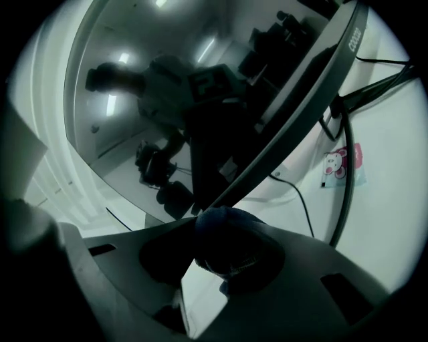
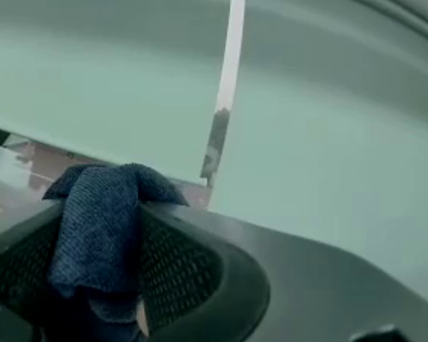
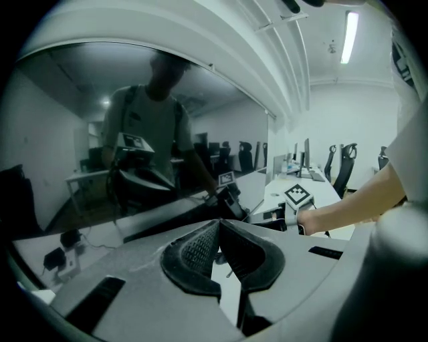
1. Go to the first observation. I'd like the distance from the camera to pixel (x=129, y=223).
87.2 cm
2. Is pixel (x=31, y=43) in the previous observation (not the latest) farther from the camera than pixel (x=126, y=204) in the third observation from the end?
nope
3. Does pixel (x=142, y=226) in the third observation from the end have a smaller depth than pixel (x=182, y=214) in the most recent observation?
nope
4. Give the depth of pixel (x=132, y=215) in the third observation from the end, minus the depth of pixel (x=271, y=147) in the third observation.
-82.9 cm
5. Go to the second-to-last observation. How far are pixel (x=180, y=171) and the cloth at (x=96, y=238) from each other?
45.1 cm
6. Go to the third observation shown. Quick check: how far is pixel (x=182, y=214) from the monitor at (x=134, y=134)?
11.7 cm
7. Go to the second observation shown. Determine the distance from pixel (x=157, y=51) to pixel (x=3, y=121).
42.9 cm
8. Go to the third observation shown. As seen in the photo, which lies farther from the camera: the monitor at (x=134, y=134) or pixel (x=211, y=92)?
pixel (x=211, y=92)
